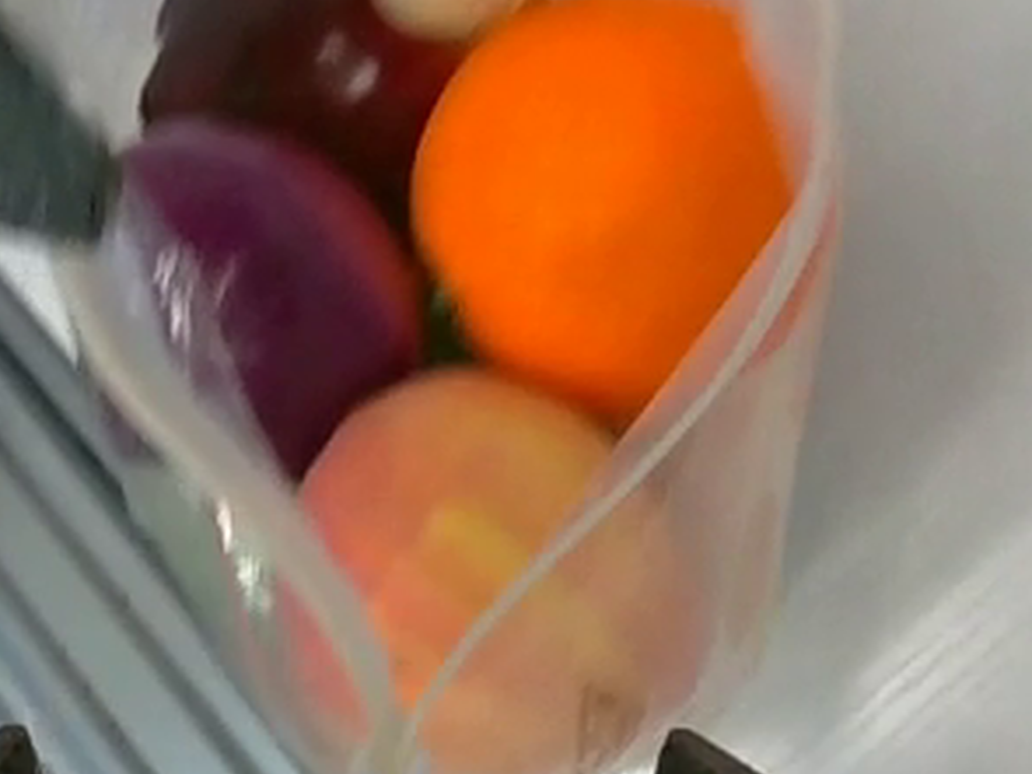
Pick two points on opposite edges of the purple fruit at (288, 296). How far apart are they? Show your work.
True size: about 6.7 cm
Edge pixels: (143, 136), (374, 390)
Size in the image = sqrt((374 - 143)^2 + (390 - 136)^2) = 343 px
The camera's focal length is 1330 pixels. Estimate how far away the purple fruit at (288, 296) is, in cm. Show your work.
Depth = focal length * true size / size in the image = 1330 * 6.7 / 343 = 26.0 cm
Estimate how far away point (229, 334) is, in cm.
24.5
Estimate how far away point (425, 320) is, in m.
0.256
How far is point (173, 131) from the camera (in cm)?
25.8
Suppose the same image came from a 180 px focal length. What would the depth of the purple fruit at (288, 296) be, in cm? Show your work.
Depth = focal length * true size / size in the image = 180 * 6.7 / 343 = 3.5 cm
